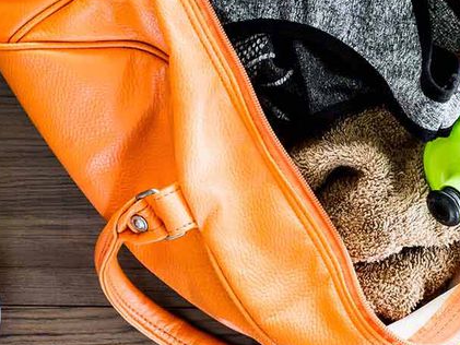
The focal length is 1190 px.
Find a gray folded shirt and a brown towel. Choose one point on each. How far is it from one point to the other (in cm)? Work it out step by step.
Gray folded shirt: pixel (345, 24), depth ≈ 70.2 cm
Brown towel: pixel (393, 209), depth ≈ 71.9 cm
Offset across the image ≈ 11.6 cm
Depth offset = 71.9 - 70.2 = 1.7 cm
Straight-line distance = √(offset across the image² + depth offset²) = √(11.6² + 1.7²) = 11.7 cm
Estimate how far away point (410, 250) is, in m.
0.738
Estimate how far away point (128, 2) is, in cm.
68.8
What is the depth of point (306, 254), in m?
0.669
